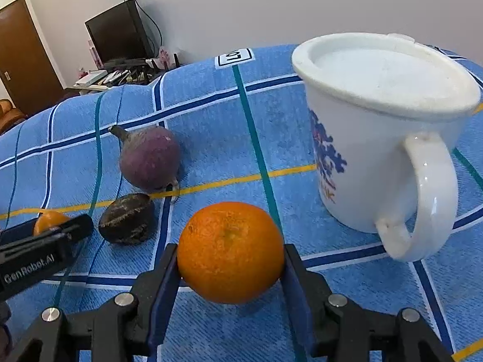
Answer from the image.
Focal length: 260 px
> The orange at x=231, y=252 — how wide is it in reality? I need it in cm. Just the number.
4
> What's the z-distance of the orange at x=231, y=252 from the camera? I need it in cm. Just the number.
10
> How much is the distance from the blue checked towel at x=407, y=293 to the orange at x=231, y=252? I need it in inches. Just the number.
4
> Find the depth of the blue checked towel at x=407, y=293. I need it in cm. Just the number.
11
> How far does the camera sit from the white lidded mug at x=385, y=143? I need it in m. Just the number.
0.09
